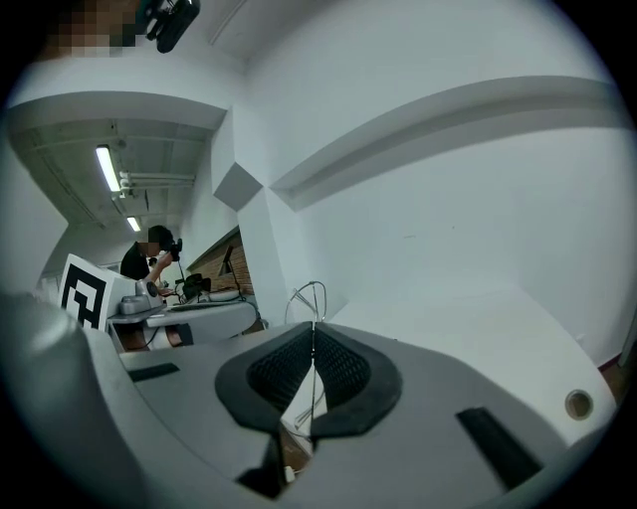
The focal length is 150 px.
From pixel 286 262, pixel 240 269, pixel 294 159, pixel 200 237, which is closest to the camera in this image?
pixel 294 159

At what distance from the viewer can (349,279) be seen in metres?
0.760

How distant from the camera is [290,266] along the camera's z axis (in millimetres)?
823

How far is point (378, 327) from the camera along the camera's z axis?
1.626 ft

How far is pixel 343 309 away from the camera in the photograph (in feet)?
2.334

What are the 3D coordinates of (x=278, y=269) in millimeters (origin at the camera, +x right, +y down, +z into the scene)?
(-219, 102, 803)

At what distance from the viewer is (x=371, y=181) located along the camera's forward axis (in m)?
0.614

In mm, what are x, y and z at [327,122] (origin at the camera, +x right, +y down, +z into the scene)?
(40, -535, 514)

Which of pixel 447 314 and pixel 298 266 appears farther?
pixel 298 266

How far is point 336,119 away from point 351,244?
21.80 inches

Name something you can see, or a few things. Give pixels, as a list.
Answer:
- glasses (311,293)

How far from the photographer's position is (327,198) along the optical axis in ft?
2.500

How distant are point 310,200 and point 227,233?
98.8 centimetres

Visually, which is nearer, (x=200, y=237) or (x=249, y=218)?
(x=249, y=218)

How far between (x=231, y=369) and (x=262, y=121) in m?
1.178

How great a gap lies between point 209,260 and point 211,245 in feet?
2.666

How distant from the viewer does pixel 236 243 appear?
4.931 feet

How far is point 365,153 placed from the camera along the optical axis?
23.67 inches
